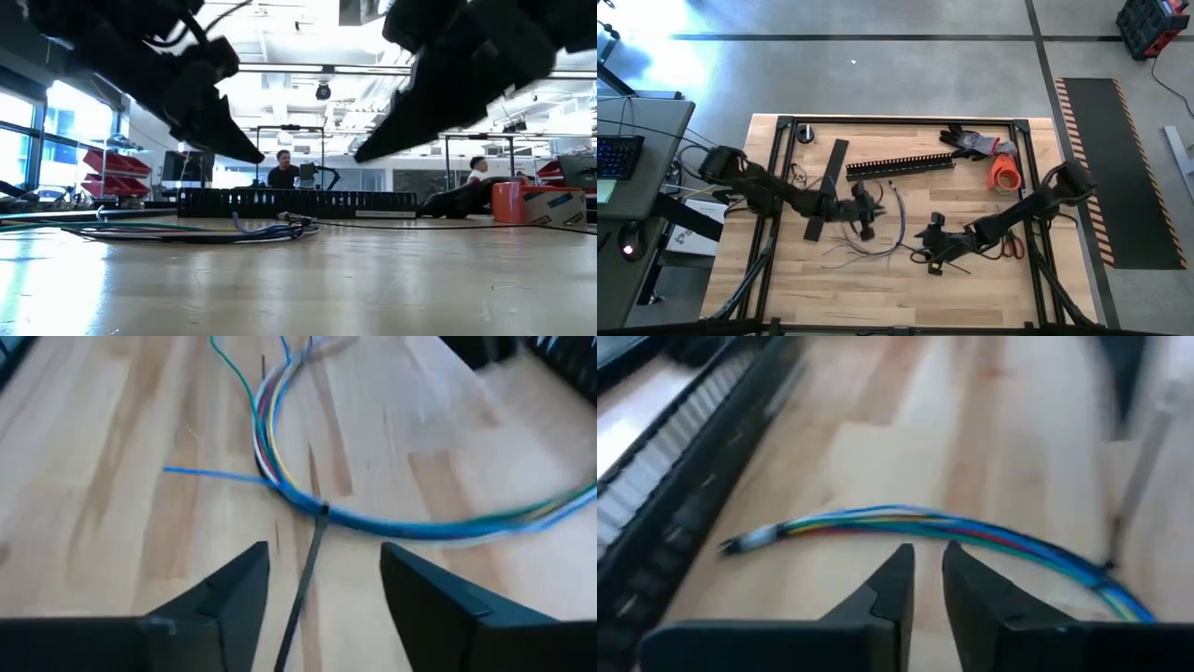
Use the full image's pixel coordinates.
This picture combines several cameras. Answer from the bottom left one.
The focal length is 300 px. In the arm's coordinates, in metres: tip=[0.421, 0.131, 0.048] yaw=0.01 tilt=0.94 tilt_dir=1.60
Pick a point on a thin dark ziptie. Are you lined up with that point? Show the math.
Thin dark ziptie: pixel (313, 546)
Spot straight below the gripper: (320, 605)
Gap right in the image ≈ -0.004 m
Gap up in the image ≈ 0.035 m
Image right, in the arm's axes = (cos(yaw), sin(yaw)) = (cos(0.01), sin(0.01)) = (1.000, 0.010)
Image up, in the arm's axes = (-sin(yaw), cos(yaw)) = (-0.010, 1.000)
Move = gap right * image right + gap up * image up = -0.004 * (1.000, 0.010) + 0.035 * (-0.010, 1.000) = (-0.004, 0.035) m
Goal = tip + move = (0.421, 0.131) + (-0.004, 0.035) = (0.417, 0.166) m
Distance to move = sqrt((-0.004)^2 + 0.035^2) = 0.035 m
Lined up (within 0.02 m)? 0.035 >= 0.02, so no
